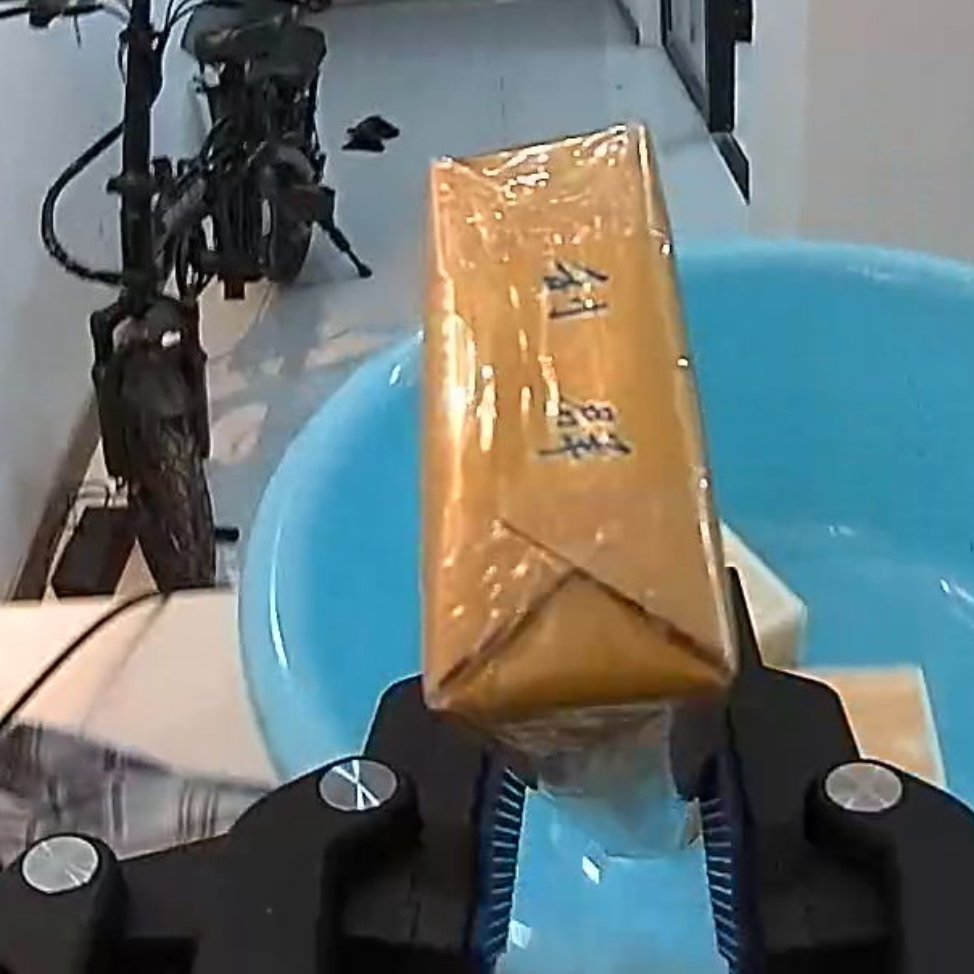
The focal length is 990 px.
Input: Getting the bicycle to the tan box @ (569, 514) means moving it which way on screen, right or left?
Output: right
Input: I need the bicycle at the blue basin @ (916, 425). Do I move it left or right in the picture?
Output: right
Input: Is the tan box @ (569, 514) too wide relative to a 0.009 m gripper opening? Reply YES or NO.
Output: YES
